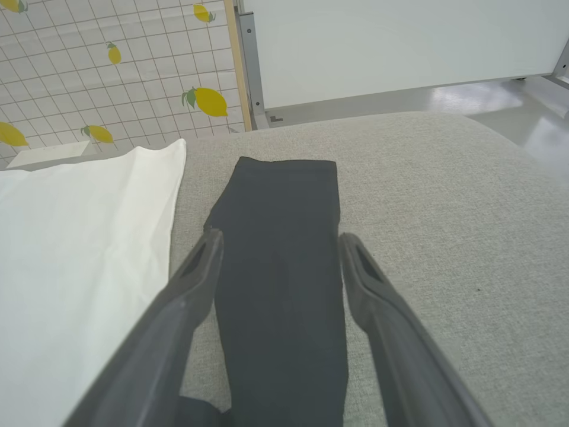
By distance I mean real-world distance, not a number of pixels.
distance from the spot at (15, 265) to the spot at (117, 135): 26.5 in
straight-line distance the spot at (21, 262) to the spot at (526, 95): 58.5 in
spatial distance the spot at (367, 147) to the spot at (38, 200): 13.2 in
